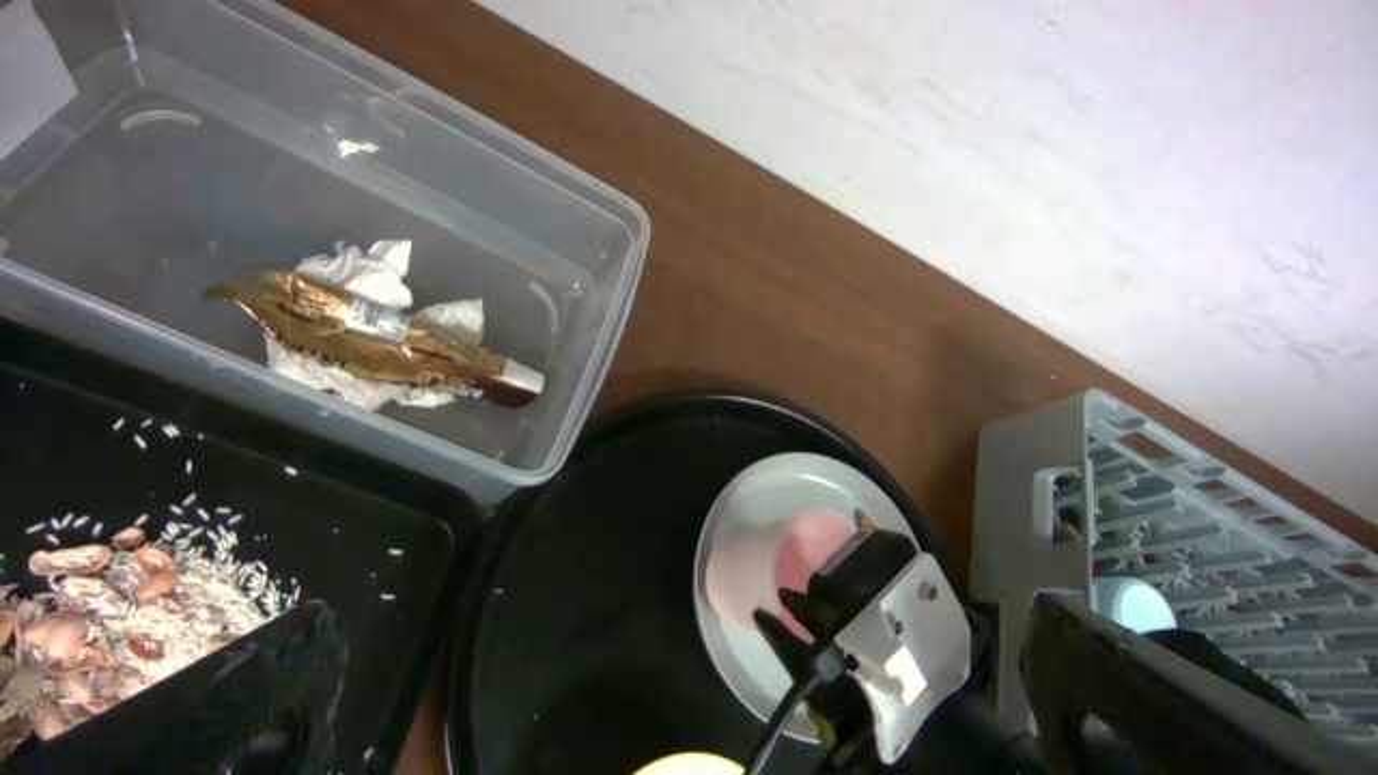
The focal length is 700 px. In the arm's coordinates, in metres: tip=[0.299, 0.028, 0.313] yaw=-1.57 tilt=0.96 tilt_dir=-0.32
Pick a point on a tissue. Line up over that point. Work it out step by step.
Tissue: pixel (371, 268)
Where the gripper would land: (429, 691)
Offset right in the image ≈ -0.070 m
Offset up in the image ≈ 0.212 m
Image right, in the arm's axes = (cos(yaw), sin(yaw)) = (cos(-1.57), sin(-1.57)) = (0.001, -1.000)
Image up, in the arm's axes = (-sin(yaw), cos(yaw)) = (1.000, 0.001)
Move = offset right × image right + offset up × image up = -0.070 × (0.001, -1.000) + 0.212 × (1.000, 0.001) = (0.212, 0.070) m
Goal = tip + move = (0.299, 0.028) + (0.212, 0.070) = (0.511, 0.098) m
Distance to move = √(0.212² + 0.070²) = 0.223 m
Lined up before moving (within 0.02 m)? 0.223 ≥ 0.02, so no
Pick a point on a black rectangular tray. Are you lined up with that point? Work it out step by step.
Black rectangular tray: pixel (324, 562)
Where the gripper would land: (429, 691)
Offset right in the image ≈ -0.063 m
Offset up in the image ≈ 0.061 m
Image right, in the arm's axes = (cos(yaw), sin(yaw)) = (cos(-1.57), sin(-1.57)) = (0.001, -1.000)
Image up, in the arm's axes = (-sin(yaw), cos(yaw)) = (1.000, 0.001)
Move = offset right × image right + offset up × image up = -0.063 × (0.001, -1.000) + 0.061 × (1.000, 0.001) = (0.061, 0.063) m
Goal = tip + move = (0.299, 0.028) + (0.061, 0.063) = (0.360, 0.091) m
Distance to move = √(0.061² + 0.063²) = 0.088 m
Lined up (within 0.02 m)? 0.088 ≥ 0.02, so no
